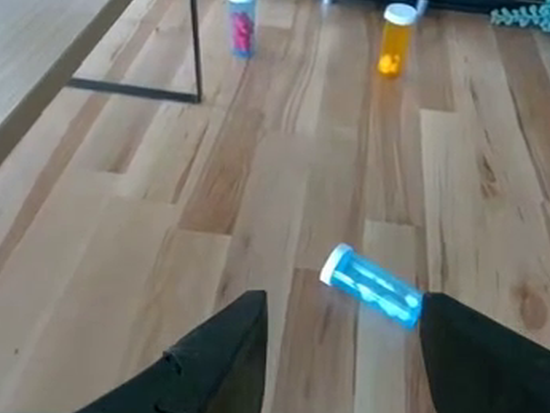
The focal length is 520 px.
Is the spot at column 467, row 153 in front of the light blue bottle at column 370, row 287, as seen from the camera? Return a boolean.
false
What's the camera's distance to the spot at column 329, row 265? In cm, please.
31.2 cm from the camera.
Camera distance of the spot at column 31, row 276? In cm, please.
Looks like 32.5 cm.
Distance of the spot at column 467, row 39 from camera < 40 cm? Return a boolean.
false
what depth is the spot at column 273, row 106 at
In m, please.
Somewhere near 0.456 m.
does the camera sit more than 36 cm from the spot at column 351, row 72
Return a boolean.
true
